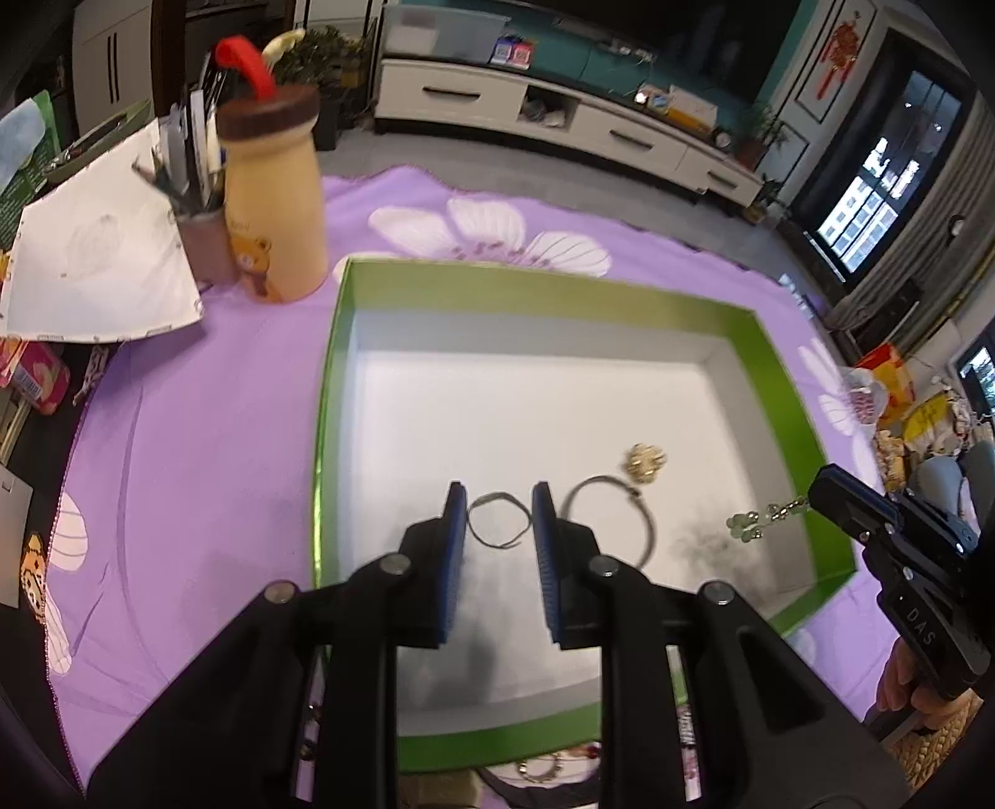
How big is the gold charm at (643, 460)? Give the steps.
True size ≈ 2.6 cm
Opposite edges: (630, 481), (654, 445)
Size in the image = √((654 - 630)² + (481 - 445)²) = 43 px
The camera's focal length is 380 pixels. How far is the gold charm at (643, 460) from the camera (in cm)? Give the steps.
Depth = focal length × true size / size in the image = 380 × 2.6 / 43 = 23.0 cm
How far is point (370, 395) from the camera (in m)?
0.208
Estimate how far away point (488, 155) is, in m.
1.400
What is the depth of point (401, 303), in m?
0.192
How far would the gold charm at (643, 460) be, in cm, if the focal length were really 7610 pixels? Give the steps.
Depth = focal length × true size / size in the image = 7610 × 2.6 / 43 = 460.1 cm
